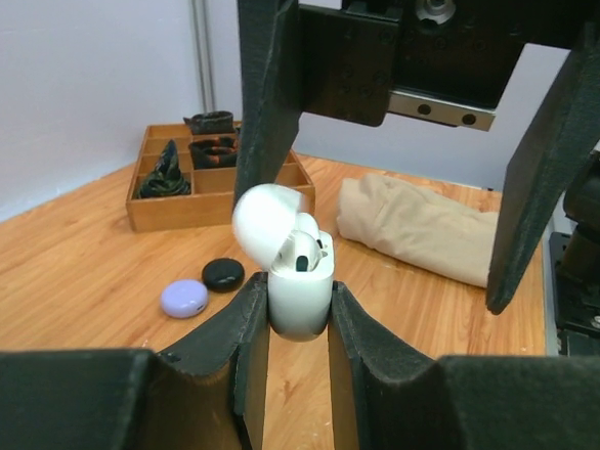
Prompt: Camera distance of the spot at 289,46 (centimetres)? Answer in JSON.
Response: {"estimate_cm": 14.9}

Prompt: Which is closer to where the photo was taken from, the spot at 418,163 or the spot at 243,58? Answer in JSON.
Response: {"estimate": "spot at 243,58"}

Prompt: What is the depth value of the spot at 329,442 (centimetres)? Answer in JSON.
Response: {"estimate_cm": 30.0}

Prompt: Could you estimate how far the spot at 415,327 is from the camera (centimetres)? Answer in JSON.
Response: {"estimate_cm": 40.5}

